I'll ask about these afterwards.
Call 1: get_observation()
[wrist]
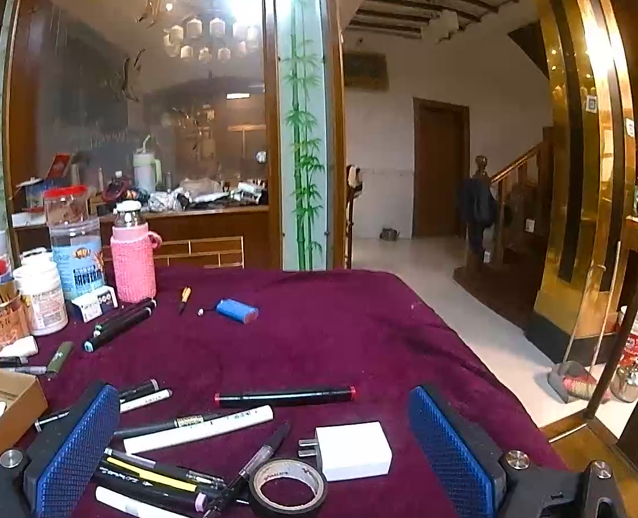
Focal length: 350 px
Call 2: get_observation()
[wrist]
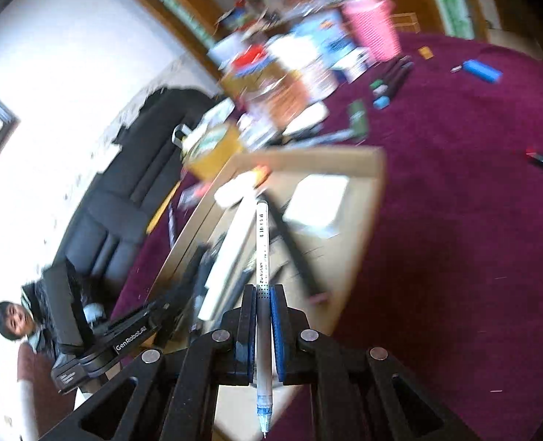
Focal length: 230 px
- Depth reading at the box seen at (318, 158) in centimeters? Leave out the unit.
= 22.2
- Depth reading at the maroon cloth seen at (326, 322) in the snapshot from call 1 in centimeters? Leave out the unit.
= 54.7
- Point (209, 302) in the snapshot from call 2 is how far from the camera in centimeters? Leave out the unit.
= 21.6
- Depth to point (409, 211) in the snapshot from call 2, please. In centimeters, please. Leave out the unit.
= 17.6
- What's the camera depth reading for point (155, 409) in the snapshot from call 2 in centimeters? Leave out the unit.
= 4.1
